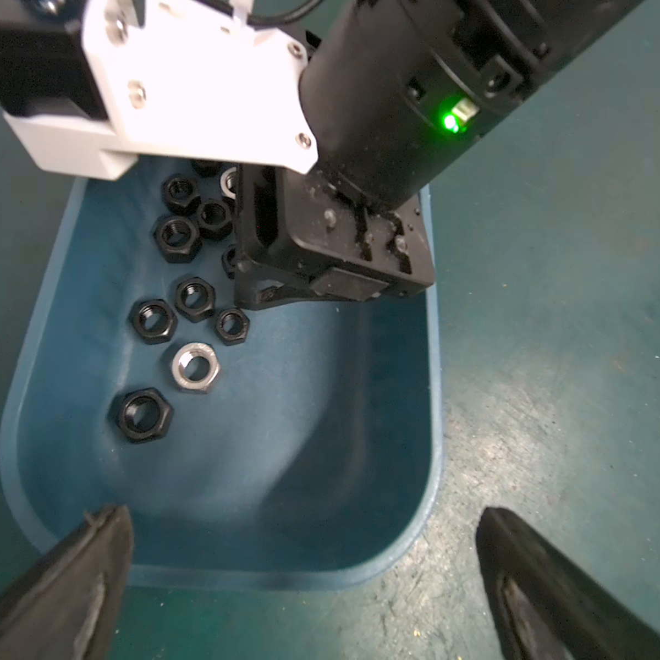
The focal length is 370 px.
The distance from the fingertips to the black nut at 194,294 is 14.8 centimeters.
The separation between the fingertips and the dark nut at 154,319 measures 14.8 centimeters.
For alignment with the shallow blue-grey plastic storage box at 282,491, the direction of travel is left.
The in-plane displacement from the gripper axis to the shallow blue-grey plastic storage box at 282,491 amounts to 1.1 centimeters to the left and 7.1 centimeters down.
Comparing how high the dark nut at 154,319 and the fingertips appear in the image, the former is higher.
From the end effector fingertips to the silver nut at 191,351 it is 12.3 centimeters.
